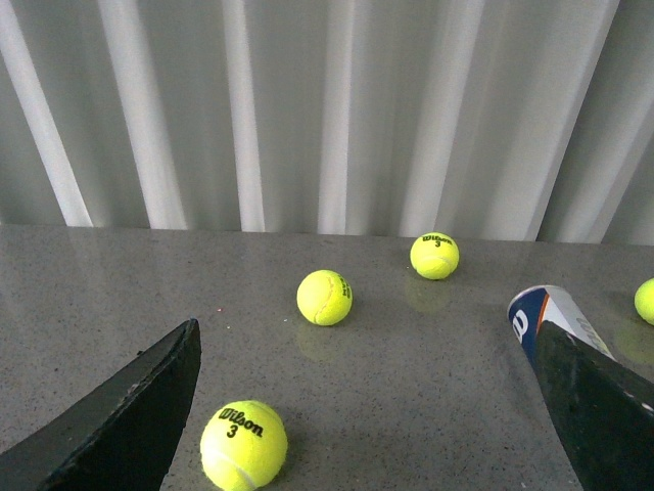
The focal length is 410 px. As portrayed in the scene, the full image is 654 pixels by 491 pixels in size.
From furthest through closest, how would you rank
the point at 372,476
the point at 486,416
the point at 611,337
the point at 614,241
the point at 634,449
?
the point at 614,241
the point at 611,337
the point at 486,416
the point at 372,476
the point at 634,449

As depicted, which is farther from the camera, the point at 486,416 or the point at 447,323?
the point at 447,323

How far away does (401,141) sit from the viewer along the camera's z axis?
64.3 cm

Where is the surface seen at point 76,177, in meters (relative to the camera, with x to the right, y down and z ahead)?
(-0.390, -0.115, 0.629)

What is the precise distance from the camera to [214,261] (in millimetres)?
618

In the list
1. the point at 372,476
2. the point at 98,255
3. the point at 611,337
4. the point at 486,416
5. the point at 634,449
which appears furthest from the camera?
the point at 98,255

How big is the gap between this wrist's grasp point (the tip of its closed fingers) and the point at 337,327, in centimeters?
41.0

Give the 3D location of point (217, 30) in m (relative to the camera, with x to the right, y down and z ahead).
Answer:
(-0.148, -0.299, 0.547)

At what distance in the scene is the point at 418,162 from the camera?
0.650 m

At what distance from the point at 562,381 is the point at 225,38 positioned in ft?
1.899

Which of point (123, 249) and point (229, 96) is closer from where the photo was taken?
point (229, 96)

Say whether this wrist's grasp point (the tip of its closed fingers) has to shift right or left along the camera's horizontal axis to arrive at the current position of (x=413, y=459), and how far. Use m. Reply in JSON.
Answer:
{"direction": "right", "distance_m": 0.068}

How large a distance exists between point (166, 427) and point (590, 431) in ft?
0.281

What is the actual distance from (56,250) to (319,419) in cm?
50.0

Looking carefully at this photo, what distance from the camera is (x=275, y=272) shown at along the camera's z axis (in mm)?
602

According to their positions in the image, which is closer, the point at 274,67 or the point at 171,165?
the point at 274,67

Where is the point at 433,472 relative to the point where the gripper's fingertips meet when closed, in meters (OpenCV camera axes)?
(0.084, 0.170, 0.249)

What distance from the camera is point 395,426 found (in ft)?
1.275

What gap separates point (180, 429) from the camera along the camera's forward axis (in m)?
0.090

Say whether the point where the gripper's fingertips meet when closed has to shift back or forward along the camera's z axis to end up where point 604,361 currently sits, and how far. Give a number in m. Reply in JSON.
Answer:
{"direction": "back", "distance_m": 0.019}

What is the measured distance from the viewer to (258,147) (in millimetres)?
610

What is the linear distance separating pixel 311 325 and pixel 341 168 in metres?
0.263

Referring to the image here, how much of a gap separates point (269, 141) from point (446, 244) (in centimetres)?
30.3

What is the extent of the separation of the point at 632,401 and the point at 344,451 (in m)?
0.331

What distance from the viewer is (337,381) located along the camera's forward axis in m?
0.433

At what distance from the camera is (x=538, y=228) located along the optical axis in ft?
2.323

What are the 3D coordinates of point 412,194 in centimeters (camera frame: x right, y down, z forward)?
(14.3, -9.4, 68.0)
